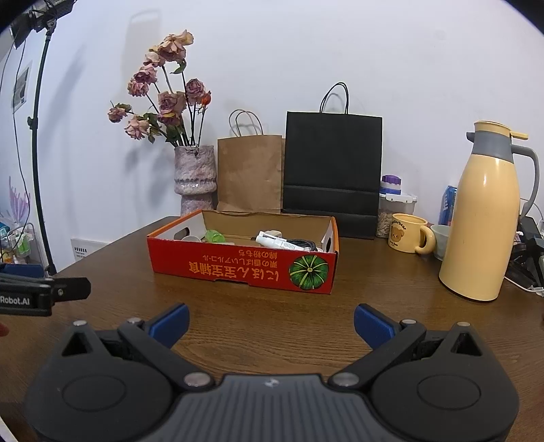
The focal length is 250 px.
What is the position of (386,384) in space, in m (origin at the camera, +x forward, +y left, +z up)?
(0.051, -0.028, -0.034)

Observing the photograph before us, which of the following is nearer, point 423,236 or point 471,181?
point 471,181

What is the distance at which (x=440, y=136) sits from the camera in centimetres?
60.0

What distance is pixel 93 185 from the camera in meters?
0.930

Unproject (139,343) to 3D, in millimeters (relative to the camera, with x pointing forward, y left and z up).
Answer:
(69, 43, -31)

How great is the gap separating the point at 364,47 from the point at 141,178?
913 millimetres

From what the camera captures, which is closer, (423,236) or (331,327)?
(331,327)

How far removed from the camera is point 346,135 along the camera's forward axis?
1.890 feet

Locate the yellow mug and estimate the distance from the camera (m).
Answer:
(406, 237), 0.542 m

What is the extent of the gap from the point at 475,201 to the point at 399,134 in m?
0.419

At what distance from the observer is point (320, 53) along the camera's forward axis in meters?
0.594

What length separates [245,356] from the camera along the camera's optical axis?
0.847 ft

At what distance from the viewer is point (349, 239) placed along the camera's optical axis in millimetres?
641

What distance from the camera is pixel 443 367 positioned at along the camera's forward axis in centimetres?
5.3

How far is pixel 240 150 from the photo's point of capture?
705mm

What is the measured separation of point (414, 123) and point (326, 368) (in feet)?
2.367

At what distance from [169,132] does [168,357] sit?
0.752 metres

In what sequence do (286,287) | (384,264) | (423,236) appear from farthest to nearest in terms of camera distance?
(423,236), (384,264), (286,287)
